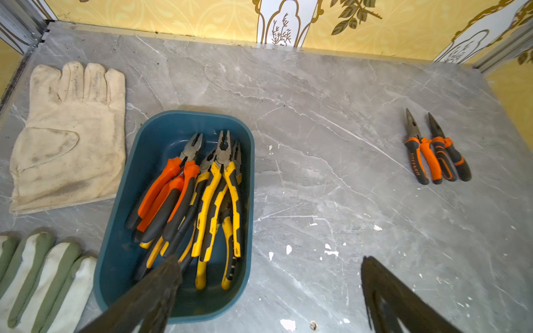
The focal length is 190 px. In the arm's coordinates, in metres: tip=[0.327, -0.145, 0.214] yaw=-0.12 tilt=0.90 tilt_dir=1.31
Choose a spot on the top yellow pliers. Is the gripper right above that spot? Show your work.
Top yellow pliers: at (209, 199)
Spot straight below the gripper: (247, 257)
Gap right in the image ≈ -0.056 m
Gap up in the image ≈ 0.069 m
Image right, in the arm's axes = (cos(yaw), sin(yaw)) = (cos(-0.12), sin(-0.12)) = (0.993, -0.120)
Image up, in the arm's axes = (-sin(yaw), cos(yaw)) = (0.120, 0.993)
Move = gap right × image right + gap up × image up = -0.056 × (0.993, -0.120) + 0.069 × (0.120, 0.993) = (-0.047, 0.075) m
Target = tip + move = (0.327, -0.145) + (-0.047, 0.075) = (0.280, -0.070) m
Distance to move = √((-0.047)² + 0.075²) = 0.089 m
Lined up (within 0.02 m)? 0.089 ≥ 0.02, so no
